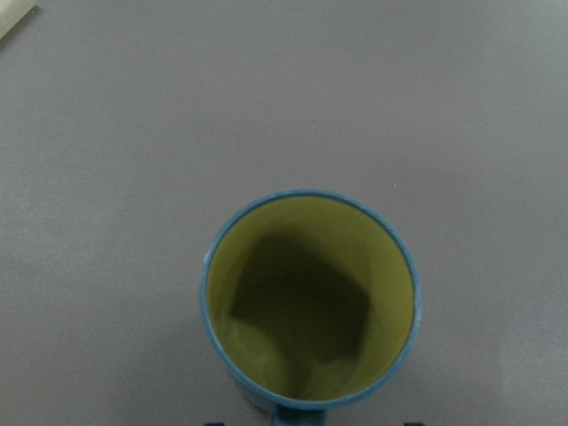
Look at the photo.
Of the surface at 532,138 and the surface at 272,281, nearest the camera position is the surface at 272,281.
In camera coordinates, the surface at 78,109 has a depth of 30.9 cm.
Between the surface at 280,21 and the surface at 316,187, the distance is 18.2 cm.
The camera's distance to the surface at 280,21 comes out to 37.8 cm.
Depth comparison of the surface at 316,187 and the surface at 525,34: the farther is the surface at 525,34.
